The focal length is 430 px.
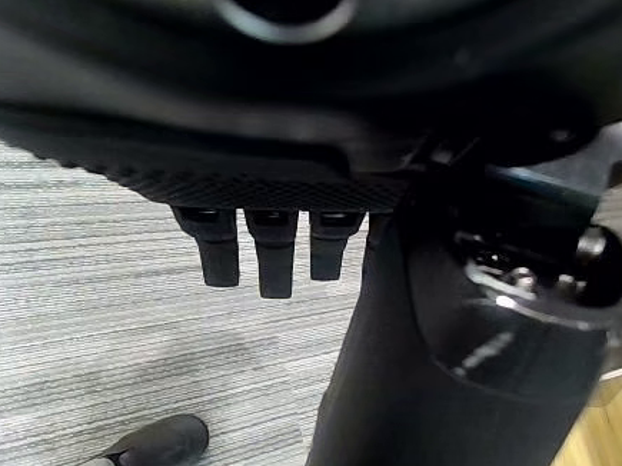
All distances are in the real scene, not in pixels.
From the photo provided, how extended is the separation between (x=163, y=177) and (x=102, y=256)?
1.715 ft

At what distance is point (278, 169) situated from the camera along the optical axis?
0.065 m

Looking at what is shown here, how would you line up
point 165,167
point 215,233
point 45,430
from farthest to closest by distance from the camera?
point 45,430
point 215,233
point 165,167

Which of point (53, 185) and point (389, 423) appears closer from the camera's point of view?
point (389, 423)

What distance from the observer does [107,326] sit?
0.515 meters

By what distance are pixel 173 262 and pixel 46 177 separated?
0.178 m

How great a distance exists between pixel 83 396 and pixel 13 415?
7.1cm

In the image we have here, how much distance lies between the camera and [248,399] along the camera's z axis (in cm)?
53.2

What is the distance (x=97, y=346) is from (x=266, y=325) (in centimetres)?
20.3

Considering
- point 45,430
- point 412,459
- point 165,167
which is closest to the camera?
point 412,459

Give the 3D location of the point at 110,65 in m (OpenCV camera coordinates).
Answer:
(-0.022, -0.018, 0.050)

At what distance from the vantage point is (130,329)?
0.520 metres

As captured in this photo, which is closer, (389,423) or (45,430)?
(389,423)

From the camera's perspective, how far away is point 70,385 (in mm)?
487

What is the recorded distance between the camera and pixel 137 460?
43.2cm

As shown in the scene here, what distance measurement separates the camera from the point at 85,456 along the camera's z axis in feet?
1.534

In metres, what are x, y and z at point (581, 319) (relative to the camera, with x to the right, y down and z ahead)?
(0.027, 0.009, 0.042)

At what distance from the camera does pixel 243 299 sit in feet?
1.874

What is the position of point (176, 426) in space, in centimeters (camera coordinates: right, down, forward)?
(-15.5, 22.2, 47.7)

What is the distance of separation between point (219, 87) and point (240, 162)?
13 millimetres

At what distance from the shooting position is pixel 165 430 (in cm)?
46.9

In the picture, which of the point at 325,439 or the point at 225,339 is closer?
the point at 325,439

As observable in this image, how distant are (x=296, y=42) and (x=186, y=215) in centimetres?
7.0
